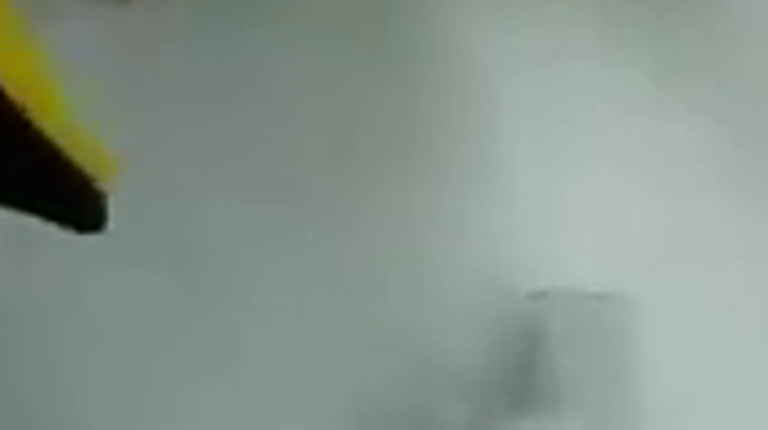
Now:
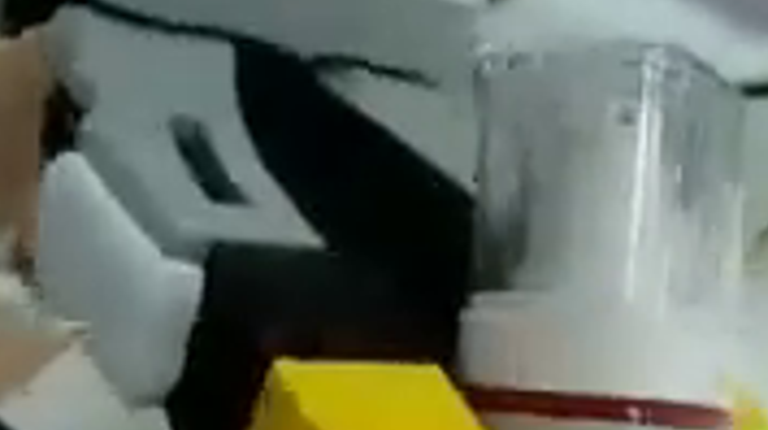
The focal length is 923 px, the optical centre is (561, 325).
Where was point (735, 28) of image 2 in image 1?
out of view
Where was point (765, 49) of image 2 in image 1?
out of view
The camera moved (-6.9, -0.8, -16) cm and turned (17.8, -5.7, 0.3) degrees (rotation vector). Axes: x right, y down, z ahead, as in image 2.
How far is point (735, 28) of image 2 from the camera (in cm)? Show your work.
Match in image 1: out of view, so can't triangulate
Depth by eye ≈ 62.0 cm
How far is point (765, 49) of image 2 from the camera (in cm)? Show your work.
Match in image 1: out of view, so can't triangulate
Depth by eye ≈ 57.1 cm
